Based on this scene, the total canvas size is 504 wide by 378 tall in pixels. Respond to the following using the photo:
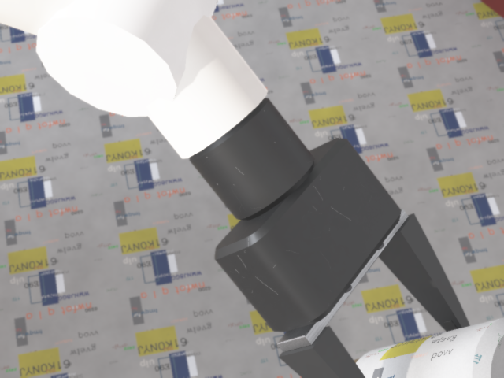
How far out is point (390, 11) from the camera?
2043 mm

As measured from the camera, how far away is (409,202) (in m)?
1.819

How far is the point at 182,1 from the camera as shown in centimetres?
49.7

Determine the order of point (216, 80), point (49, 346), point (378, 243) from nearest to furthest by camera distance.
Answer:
point (216, 80) → point (378, 243) → point (49, 346)

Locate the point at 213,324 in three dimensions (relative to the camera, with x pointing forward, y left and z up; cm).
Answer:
(169.7, 6.0, -21.2)

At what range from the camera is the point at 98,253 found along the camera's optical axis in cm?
176.3

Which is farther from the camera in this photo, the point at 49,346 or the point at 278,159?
the point at 49,346

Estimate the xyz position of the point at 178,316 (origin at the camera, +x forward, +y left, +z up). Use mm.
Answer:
(1705, 115, -199)

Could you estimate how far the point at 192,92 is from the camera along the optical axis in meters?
0.504

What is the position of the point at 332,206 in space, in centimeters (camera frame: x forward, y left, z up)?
(53.2, -3.9, -0.9)

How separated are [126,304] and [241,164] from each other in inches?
48.48

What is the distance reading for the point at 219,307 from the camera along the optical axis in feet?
5.621

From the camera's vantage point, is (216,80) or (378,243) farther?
(378,243)

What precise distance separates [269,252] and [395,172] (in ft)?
4.489

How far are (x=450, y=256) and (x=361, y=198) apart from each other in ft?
4.115

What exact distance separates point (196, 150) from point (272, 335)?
3.934ft

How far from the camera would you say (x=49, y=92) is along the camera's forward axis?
1.934 m

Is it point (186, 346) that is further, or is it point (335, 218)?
point (186, 346)

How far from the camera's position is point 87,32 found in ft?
1.585

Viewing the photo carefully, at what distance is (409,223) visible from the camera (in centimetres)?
57.3

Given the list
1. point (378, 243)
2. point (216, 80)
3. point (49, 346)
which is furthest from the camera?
point (49, 346)

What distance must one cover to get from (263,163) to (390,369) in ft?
0.436

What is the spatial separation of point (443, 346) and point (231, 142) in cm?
14.7
